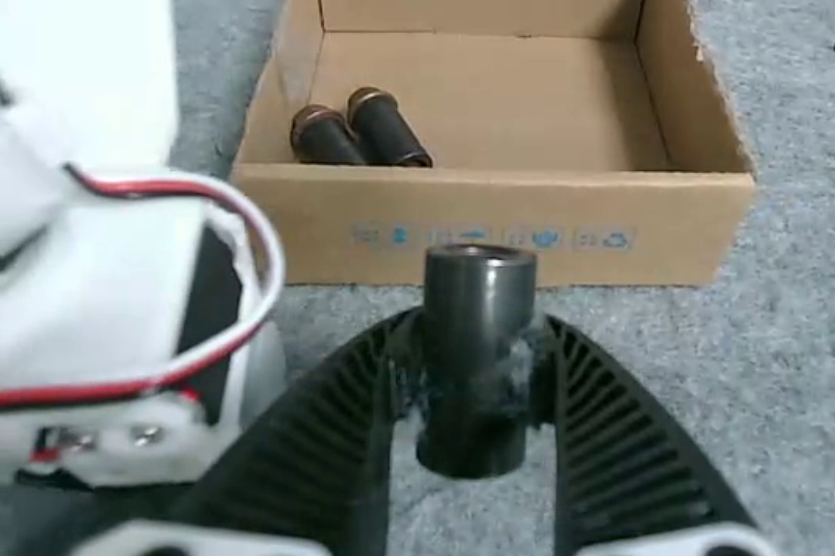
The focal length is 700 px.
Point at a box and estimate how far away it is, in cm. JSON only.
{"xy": [494, 229], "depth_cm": 21.1}
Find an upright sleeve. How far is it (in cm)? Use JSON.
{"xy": [480, 288], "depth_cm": 11.3}
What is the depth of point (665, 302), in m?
0.236
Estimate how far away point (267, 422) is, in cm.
9.2
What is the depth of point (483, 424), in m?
0.112
